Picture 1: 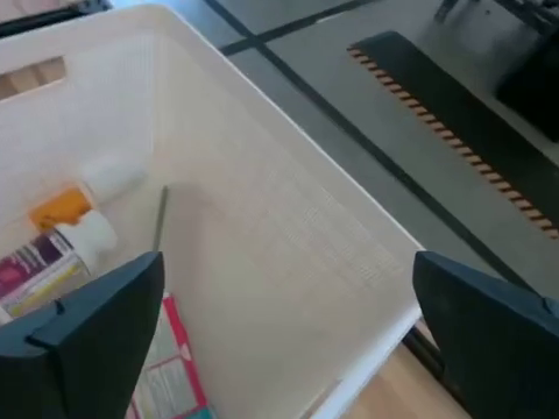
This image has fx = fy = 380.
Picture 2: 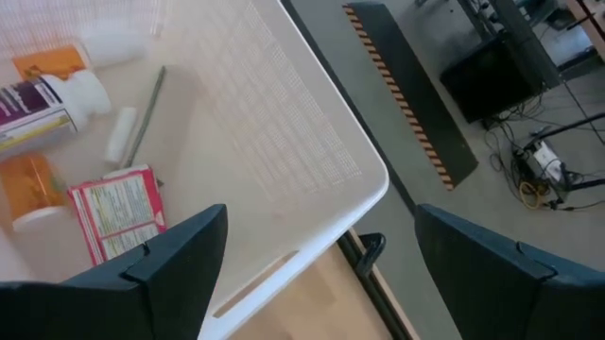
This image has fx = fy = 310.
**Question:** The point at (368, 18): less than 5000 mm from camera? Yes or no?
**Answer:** Yes

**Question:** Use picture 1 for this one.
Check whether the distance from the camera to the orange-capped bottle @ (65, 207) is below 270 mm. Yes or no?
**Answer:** No

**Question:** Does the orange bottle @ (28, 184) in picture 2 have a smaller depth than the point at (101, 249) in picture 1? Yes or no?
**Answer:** Yes

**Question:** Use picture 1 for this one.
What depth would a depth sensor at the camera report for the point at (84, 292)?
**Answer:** 76 mm

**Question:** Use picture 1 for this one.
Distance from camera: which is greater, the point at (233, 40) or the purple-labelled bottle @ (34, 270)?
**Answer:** The point at (233, 40)

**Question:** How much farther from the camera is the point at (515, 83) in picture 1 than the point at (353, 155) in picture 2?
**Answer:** 1876 mm

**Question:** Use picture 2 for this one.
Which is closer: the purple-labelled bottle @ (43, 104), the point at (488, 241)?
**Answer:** The point at (488, 241)

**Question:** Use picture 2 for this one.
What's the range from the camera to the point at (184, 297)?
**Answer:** 74 mm

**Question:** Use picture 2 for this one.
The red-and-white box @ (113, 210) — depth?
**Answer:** 314 mm

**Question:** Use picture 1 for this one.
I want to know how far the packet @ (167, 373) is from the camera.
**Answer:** 370 mm

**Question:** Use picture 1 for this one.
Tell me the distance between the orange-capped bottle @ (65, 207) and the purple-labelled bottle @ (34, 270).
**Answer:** 94 mm

